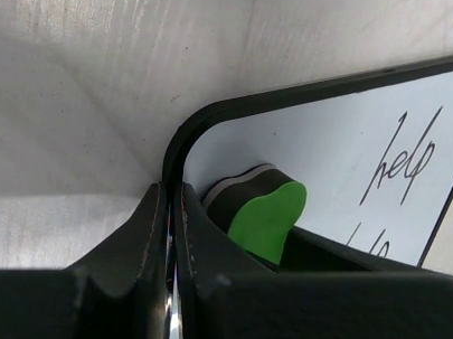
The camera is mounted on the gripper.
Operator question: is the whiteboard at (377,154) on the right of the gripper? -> Yep.
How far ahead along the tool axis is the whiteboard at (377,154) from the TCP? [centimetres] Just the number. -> 4.2
